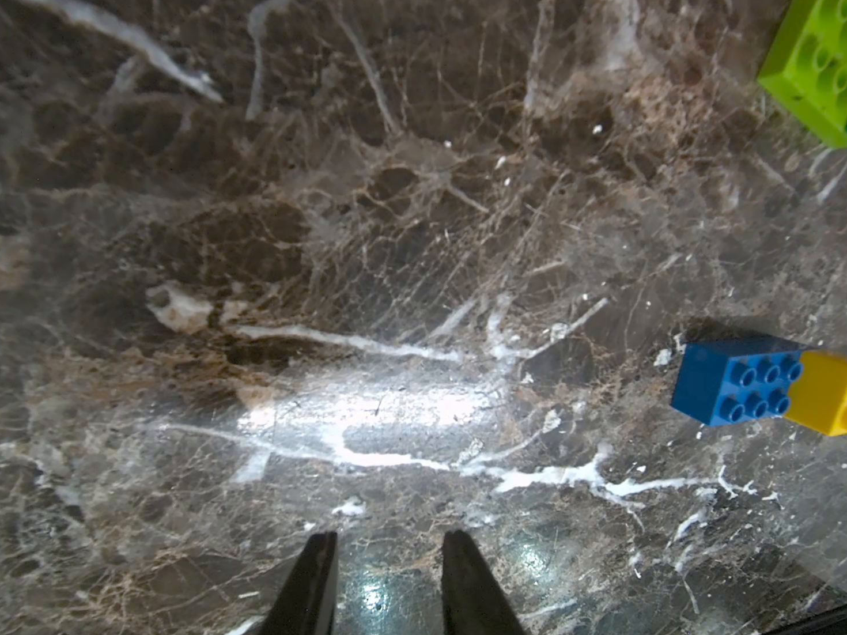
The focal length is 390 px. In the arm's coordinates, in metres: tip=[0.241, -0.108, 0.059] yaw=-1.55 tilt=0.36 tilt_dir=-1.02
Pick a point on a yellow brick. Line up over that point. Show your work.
Yellow brick: at (840, 380)
Where the gripper would land: (345, 437)
Error right in the picture ~ 0.213 m
Error up in the picture ~ 0.008 m
Picture right, in the arm's axes = (cos(yaw), sin(yaw)) = (cos(-1.55), sin(-1.55)) = (0.021, -1.000)
Picture up, in the arm's axes = (-sin(yaw), cos(yaw)) = (1.000, 0.021)
Move = error right * picture right + error up * picture up = 0.213 * (0.021, -1.000) + 0.008 * (1.000, 0.021) = (0.012, -0.213) m
Target = tip + move = (0.241, -0.108) + (0.012, -0.213) = (0.253, -0.321) m
Distance to move = sqrt(0.012**2 + (-0.213)**2) = 0.213 m
Lined up before moving (within 0.02 m)? 0.213 >= 0.02, so no
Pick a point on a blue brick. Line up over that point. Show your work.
Blue brick: at (737, 375)
Where the gripper would land: (345, 437)
Error right in the picture ~ 0.169 m
Error up in the picture ~ 0.009 m
Picture right, in the arm's axes = (cos(yaw), sin(yaw)) = (cos(-1.55), sin(-1.55)) = (0.021, -1.000)
Picture up, in the arm's axes = (-sin(yaw), cos(yaw)) = (1.000, 0.021)
Move = error right * picture right + error up * picture up = 0.169 * (0.021, -1.000) + 0.009 * (1.000, 0.021) = (0.013, -0.169) m
Target = tip + move = (0.241, -0.108) + (0.013, -0.169) = (0.254, -0.277) m
Distance to move = sqrt(0.013**2 + (-0.169)**2) = 0.169 m
Lined up before moving (within 0.02 m)? 0.169 >= 0.02, so no
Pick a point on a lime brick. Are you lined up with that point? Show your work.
Lime brick: at (825, 56)
Where the gripper would land: (345, 437)
Error right in the picture ~ 0.190 m
Error up in the picture ~ 0.128 m
Picture right, in the arm's axes = (cos(yaw), sin(yaw)) = (cos(-1.55), sin(-1.55)) = (0.021, -1.000)
Picture up, in the arm's axes = (-sin(yaw), cos(yaw)) = (1.000, 0.021)
Move = error right * picture right + error up * picture up = 0.190 * (0.021, -1.000) + 0.128 * (1.000, 0.021) = (0.132, -0.187) m
Target = tip + move = (0.241, -0.108) + (0.132, -0.187) = (0.373, -0.295) m
Distance to move = sqrt(0.132**2 + (-0.187)**2) = 0.229 m
Lined up (within 0.02 m)? 0.229 >= 0.02, so no
